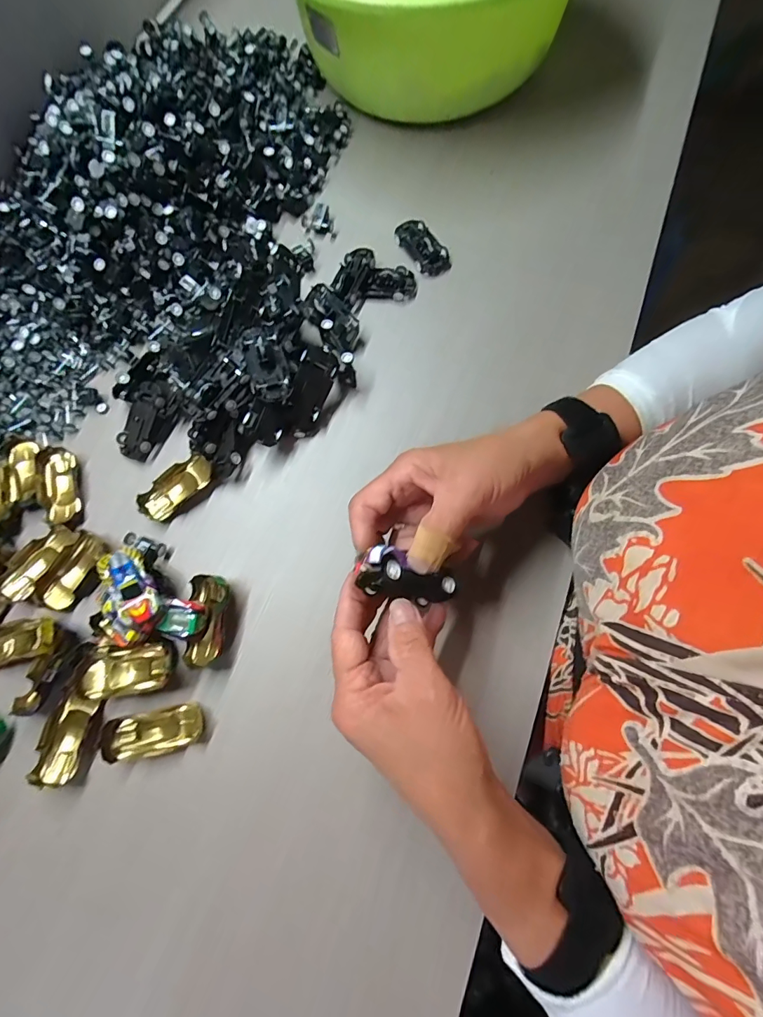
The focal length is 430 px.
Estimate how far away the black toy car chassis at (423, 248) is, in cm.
40.8
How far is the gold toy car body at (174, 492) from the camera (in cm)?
34.6
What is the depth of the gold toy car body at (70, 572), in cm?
33.4
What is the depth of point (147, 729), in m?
0.29
